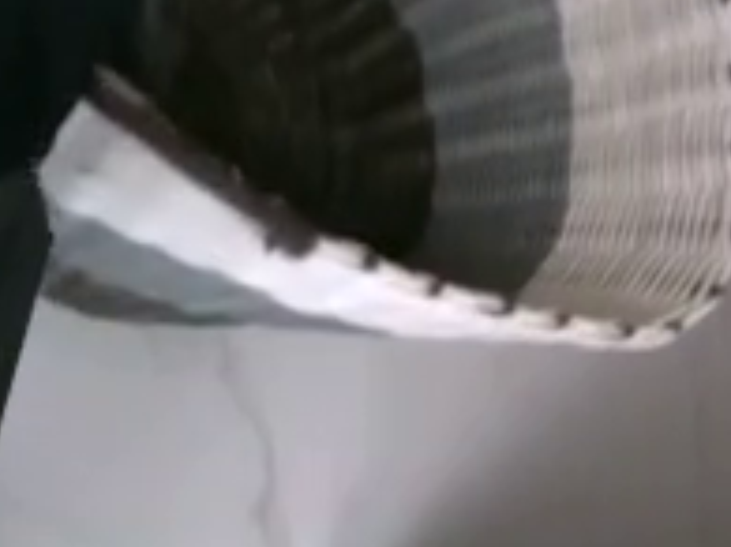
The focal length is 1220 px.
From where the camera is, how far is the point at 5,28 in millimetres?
442

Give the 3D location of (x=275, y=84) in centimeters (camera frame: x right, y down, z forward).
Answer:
(-7.1, -15.0, 95.3)

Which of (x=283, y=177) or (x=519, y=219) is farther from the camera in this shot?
(x=283, y=177)

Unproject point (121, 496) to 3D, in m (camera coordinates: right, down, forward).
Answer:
(-0.182, 0.166, 0.918)

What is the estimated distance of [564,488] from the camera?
1093 mm

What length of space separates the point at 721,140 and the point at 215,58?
44.6 centimetres

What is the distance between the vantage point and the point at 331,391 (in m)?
0.999

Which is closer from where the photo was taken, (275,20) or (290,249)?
(290,249)

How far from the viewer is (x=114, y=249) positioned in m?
0.655

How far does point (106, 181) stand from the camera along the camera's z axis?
1.742 feet

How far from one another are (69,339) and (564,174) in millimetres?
391

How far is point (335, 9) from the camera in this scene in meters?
0.902

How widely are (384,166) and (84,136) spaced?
0.456m

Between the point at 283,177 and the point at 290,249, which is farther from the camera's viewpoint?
the point at 283,177

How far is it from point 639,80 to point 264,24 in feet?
1.146

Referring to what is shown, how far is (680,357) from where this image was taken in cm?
116.6

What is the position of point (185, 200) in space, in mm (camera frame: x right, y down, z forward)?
(-75, -31, 508)

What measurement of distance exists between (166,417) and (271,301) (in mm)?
305

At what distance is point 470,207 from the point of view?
0.851 m

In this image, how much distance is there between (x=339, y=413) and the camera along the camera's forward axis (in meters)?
1.001

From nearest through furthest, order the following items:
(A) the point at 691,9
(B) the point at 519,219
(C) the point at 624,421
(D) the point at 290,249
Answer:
(D) the point at 290,249
(A) the point at 691,9
(B) the point at 519,219
(C) the point at 624,421

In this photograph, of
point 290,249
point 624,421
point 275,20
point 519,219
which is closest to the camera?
point 290,249

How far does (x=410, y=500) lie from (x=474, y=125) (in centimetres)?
34.6
